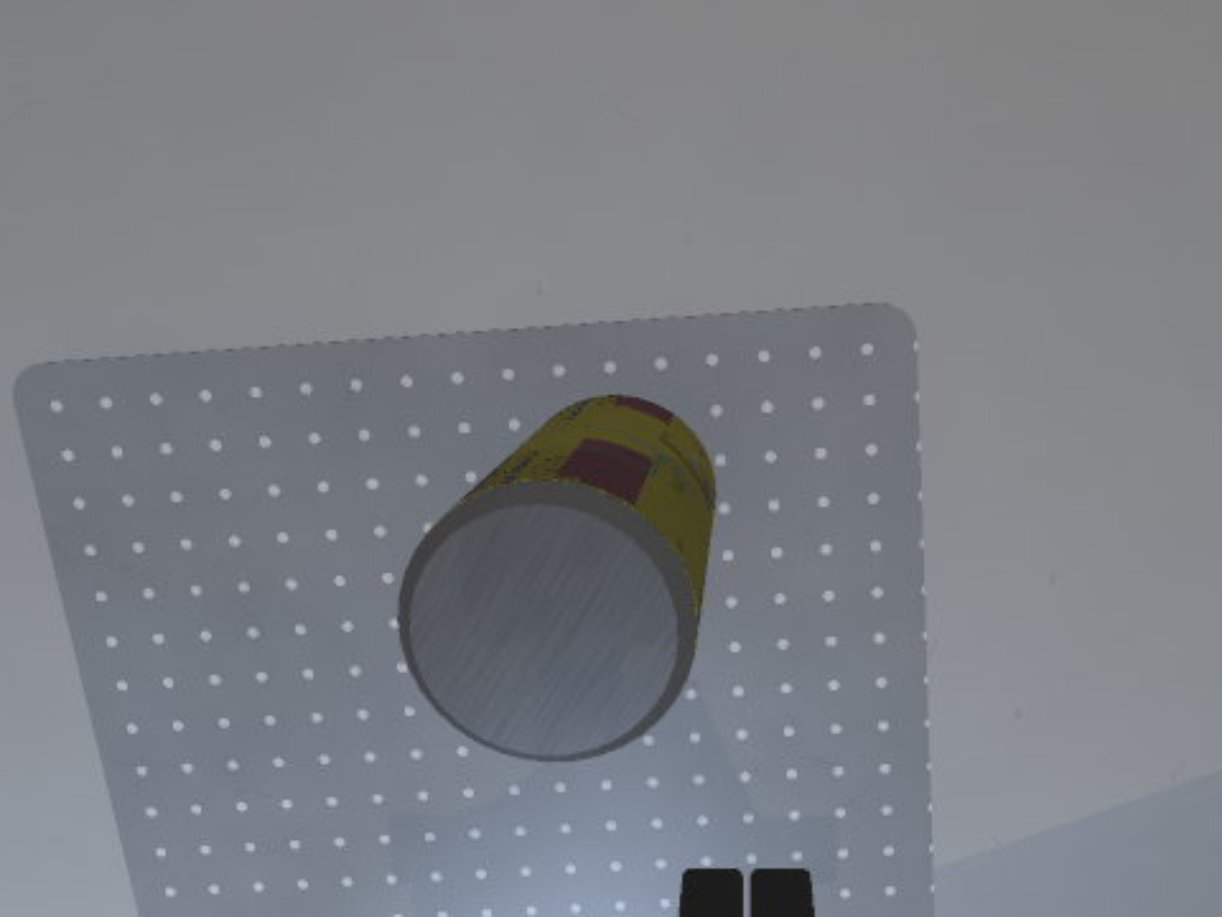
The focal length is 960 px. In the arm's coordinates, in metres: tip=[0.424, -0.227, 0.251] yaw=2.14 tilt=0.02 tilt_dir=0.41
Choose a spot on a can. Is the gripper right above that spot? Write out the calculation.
Can: pixel (566, 584)
Spot straight below the gripper: (749, 481)
Offset right in the picture: about -0.040 m
Offset up in the picture: about 0.009 m, ignoring height (the point only appears below the landing spot because of the viewpoint)
Picture right, in the arm's axes = (cos(yaw), sin(yaw)) = (cos(2.14), sin(2.14)) = (-0.539, 0.842)
Picture up, in the arm's axes = (-sin(yaw), cos(yaw)) = (-0.842, -0.539)
Move = offset right * picture right + offset up * picture up = -0.040 * (-0.539, 0.842) + 0.009 * (-0.842, -0.539) = (0.014, -0.039) m
Target = tip + move = (0.424, -0.227) + (0.014, -0.039) = (0.438, -0.266) m
Distance to move = sqrt(0.014^2 + (-0.039)^2) = 0.041 m
Lined up (within 0.02 m)? 0.041 >= 0.02, so no
